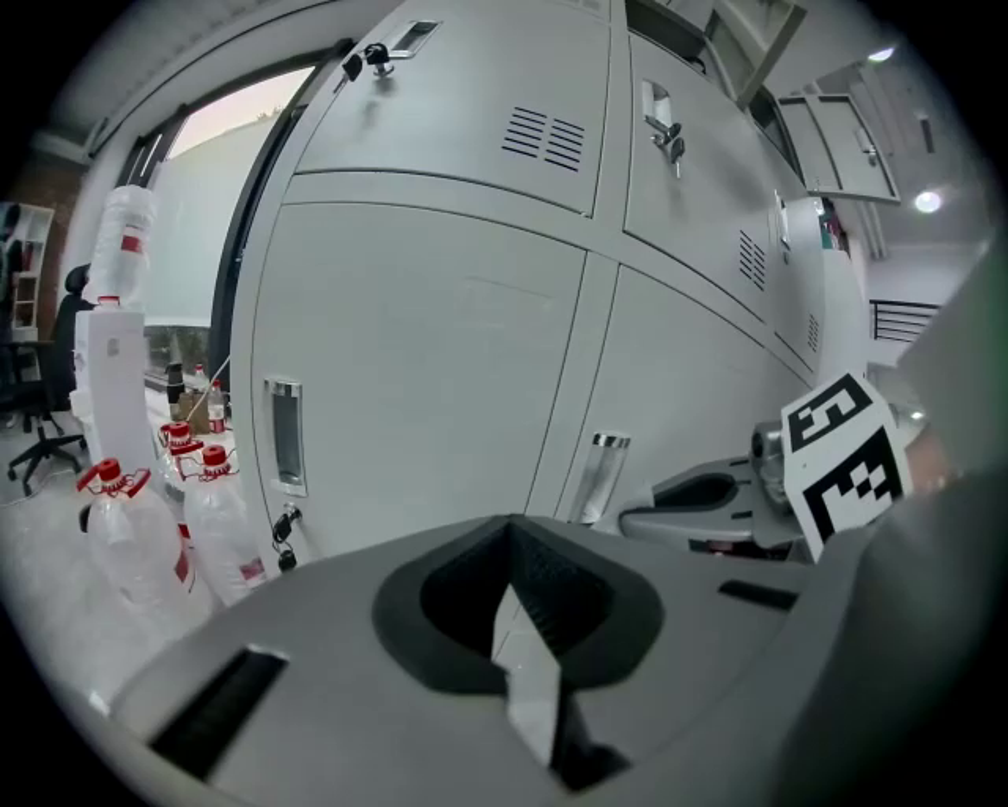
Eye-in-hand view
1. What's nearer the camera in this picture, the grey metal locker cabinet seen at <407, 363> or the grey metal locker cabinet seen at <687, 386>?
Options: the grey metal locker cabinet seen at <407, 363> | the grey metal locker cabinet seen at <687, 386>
the grey metal locker cabinet seen at <407, 363>
